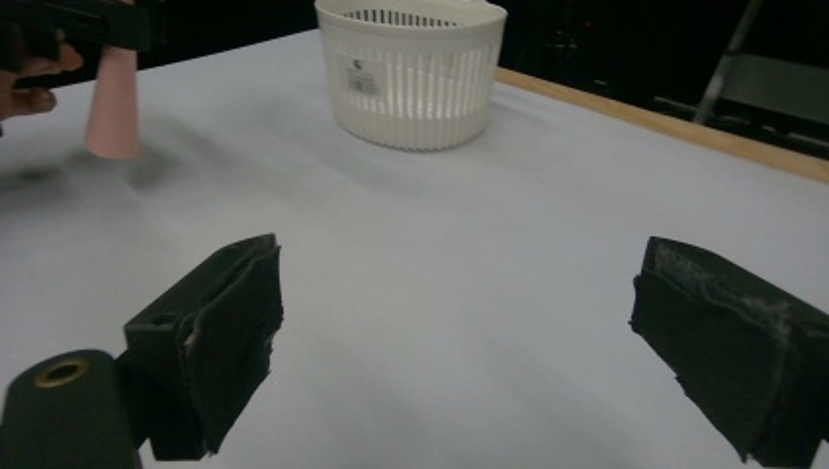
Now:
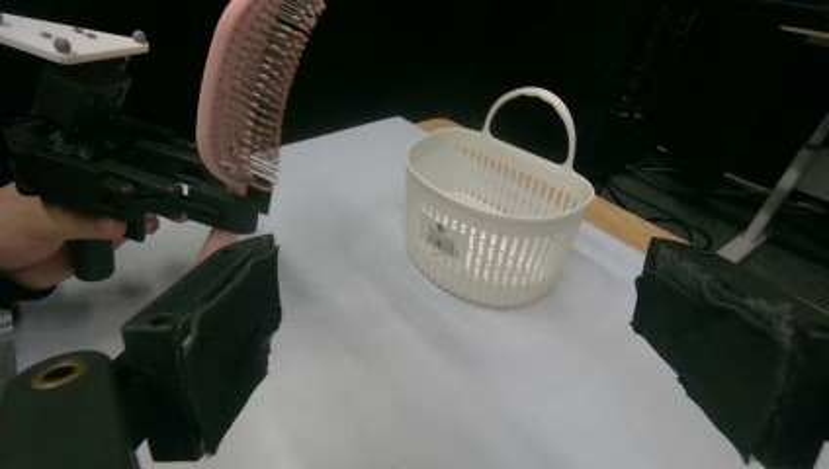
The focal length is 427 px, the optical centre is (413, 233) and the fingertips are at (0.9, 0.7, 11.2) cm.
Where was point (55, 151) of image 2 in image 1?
out of view
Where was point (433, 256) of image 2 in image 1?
[357, 105]
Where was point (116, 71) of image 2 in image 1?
out of view
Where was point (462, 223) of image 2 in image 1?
[376, 51]
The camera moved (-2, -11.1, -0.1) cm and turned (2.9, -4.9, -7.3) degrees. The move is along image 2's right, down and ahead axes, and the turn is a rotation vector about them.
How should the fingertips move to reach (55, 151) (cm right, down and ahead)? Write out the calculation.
Same point in image 1: out of view, so can't triangulate
Depth ≈ 22.3 cm
Right of the camera ≈ -18.9 cm
Down from the camera ≈ -4.4 cm
Offset = (right, down, depth) - fingertips = (-18.9, -4.4, 22.3) - (0.9, 0.7, 11.2) = (-19.8, -5.1, 11.1) cm
Would closing now pinch that exact spot? no
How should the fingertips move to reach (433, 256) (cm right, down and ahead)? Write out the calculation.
Same point in image 1: (357, 105)
Lens distortion: small
Without the rotation = (357, 105) rotated by (-2.9, 4.9, 7.3) degrees = (409, 125)
Shift in y = 125 - 256 = -131 px
Pixels from centre = 125 - 233 = -108 px
Depth = (focal length × move down - pixels from centre × move ahead) / shift = (427 × (-11.1) - (-108) × (-0.1)) / (-131) = (-4739.7 - 10.8) / (-131) = -4750.5 / (-131) = 36.3 cm
Right of the camera = (x - centre x) × depth / focal length = (433 - 413) × 36.3 / 427 = 1.7 cm
Down from the camera = (y - centre y) × depth / focal length = (256 - 233) × 36.3 / 427 = 2.0 cm
Offset = (right, down, depth) - fingertips = (1.7, 2.0, 36.3) - (0.9, 0.7, 11.2) = (0.8, 1.3, 25.1) cm
Would closing now pinch that exact spot? no
